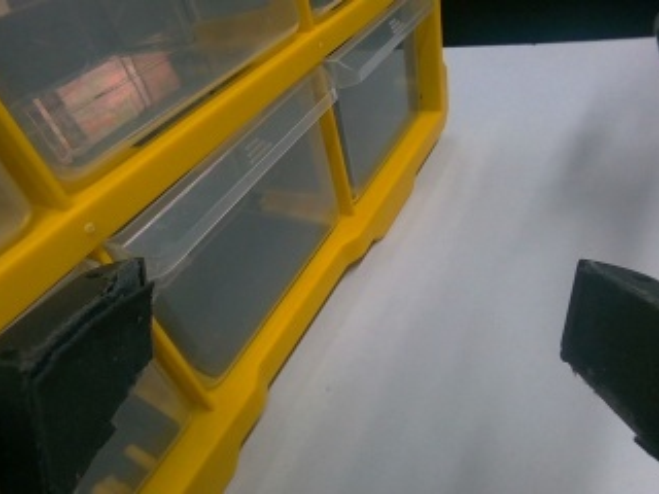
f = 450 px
Input: How far does the spot at (351, 56) lie from the point of view of this shot in inches?
Output: 7.7 inches
Input: What's the camera-distance offset of the spot at (122, 237) beyond the spot at (68, 400) in inches?
Output: 2.1 inches
Input: The spot at (433, 213) is how far from the spot at (351, 56) in inches?
Output: 4.2 inches
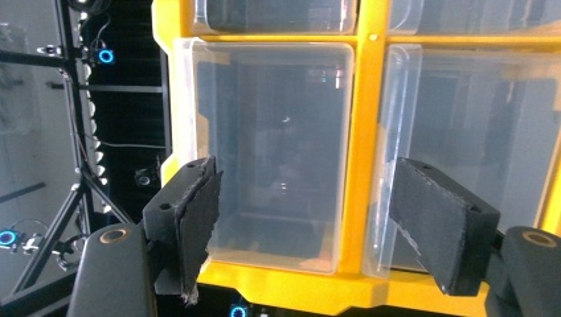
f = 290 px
Input: How far does the spot at (540, 107) lie from the point of view of this shot in inches?
Output: 5.1 inches
Input: What's the camera-distance offset of the spot at (33, 98) beyond the spot at (475, 225) in inches?
Output: 93.9 inches
Input: The spot at (33, 98) is how far from the spot at (347, 68) in inches?
Output: 126.0 inches
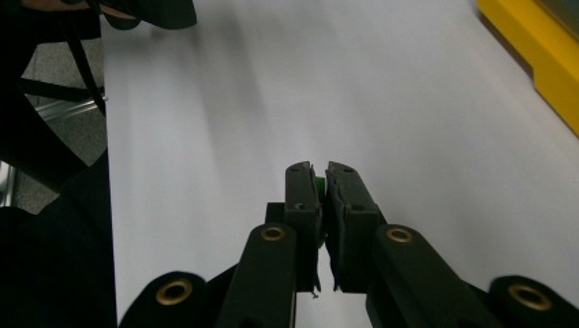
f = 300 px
Input: How far does the spot at (268, 299) lie from the point of view of this shot in inches?
Output: 2.0 inches
Input: What's the camera-distance offset of the spot at (105, 94) beyond the spot at (302, 125) in inches?
Output: 1.5 inches
Input: The spot at (268, 299) is how far from the spot at (63, 190) in inches?
Output: 13.5 inches
